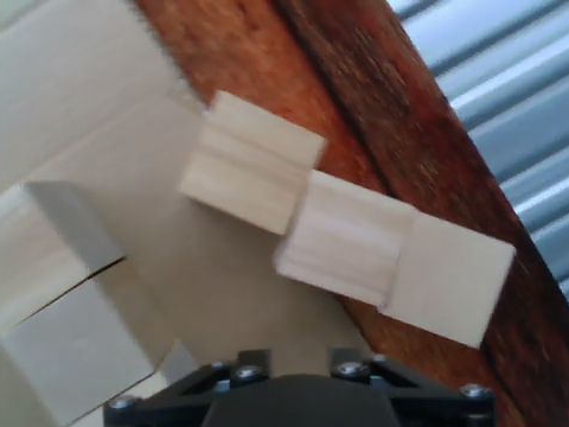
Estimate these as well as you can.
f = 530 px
[request] Suppose someone pokes the small block seen at (454,262) so it slides left in the picture; does it go toward the centre or away from the centre of the frame?
[reply] Toward the centre
[request] If a laser dot intended for the tiny wooden cube seen at (254,159) fell on the small block seen at (454,262), would the dot be off to the right or left of where it should be?
[reply] Right
